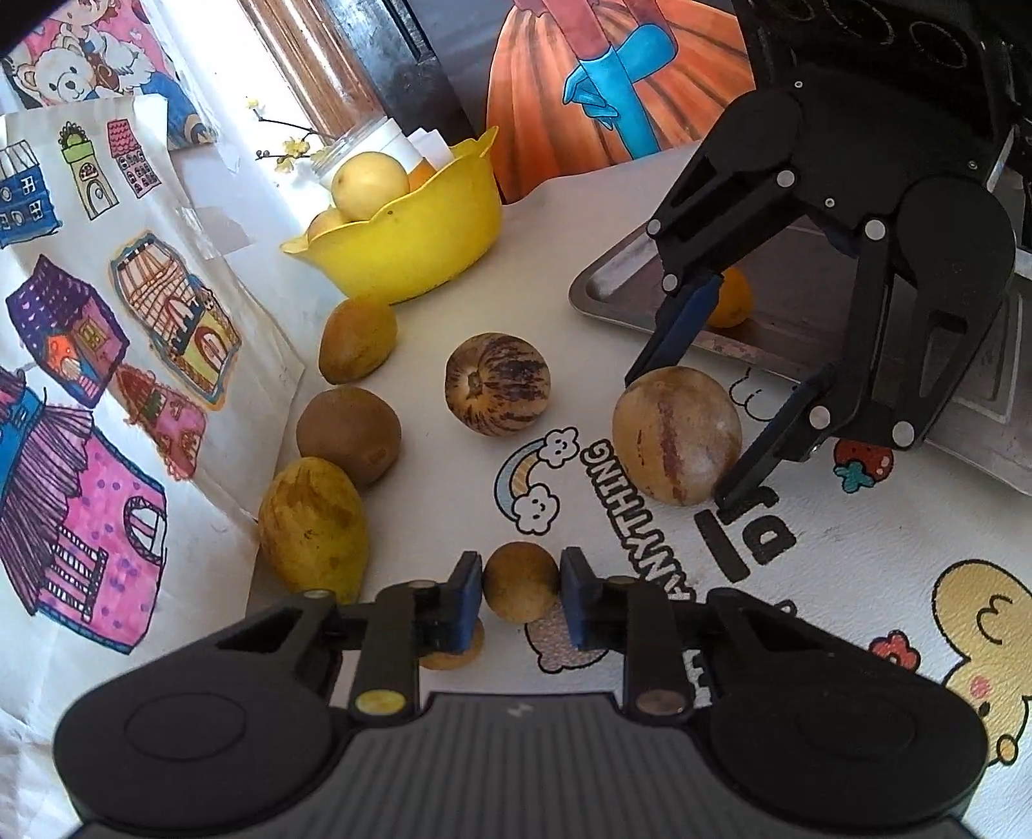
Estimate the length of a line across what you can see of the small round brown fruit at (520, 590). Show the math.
True size ≈ 2.8 cm
Edge pixels: (520, 541), (520, 624)
Apparent size = 624 − 541 = 83 px
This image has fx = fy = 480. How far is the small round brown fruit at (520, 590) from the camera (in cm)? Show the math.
Distance = focal length × true size / apparent size = 480 × 2.8 / 83 = 16.2 cm
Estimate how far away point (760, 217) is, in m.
0.142
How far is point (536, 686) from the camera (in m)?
0.145
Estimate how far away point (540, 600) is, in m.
0.151
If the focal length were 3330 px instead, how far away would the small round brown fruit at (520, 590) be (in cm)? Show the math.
Distance = focal length × true size / apparent size = 3330 × 2.8 / 83 = 112.3 cm
